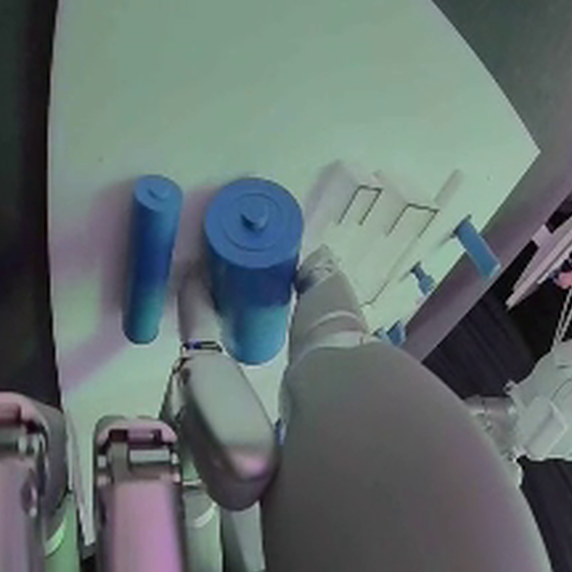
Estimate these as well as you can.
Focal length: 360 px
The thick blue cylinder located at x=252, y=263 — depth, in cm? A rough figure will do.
approximately 11cm

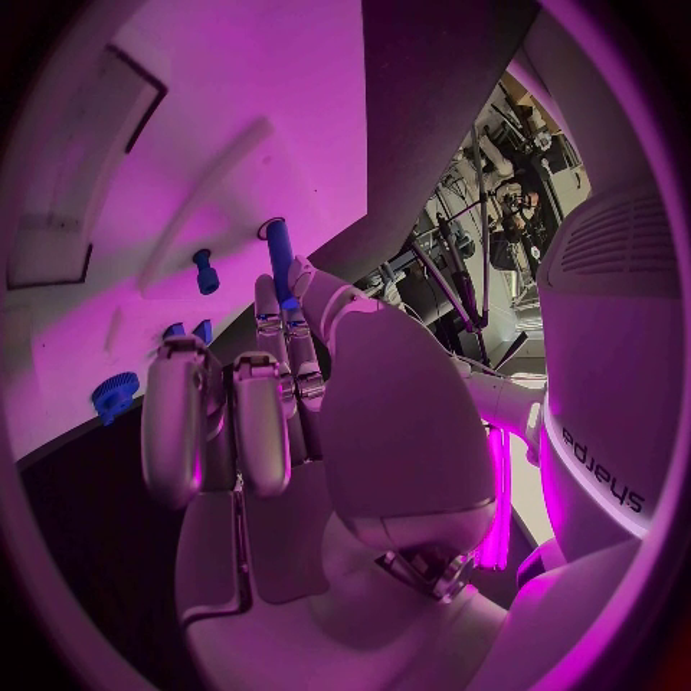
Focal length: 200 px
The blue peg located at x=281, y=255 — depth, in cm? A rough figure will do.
approximately 12cm

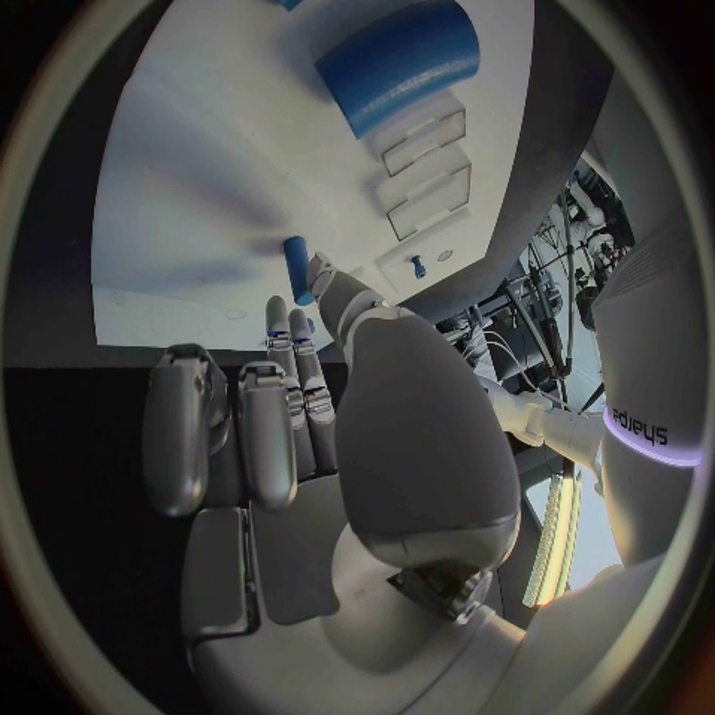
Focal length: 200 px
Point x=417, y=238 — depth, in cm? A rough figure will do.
approximately 19cm

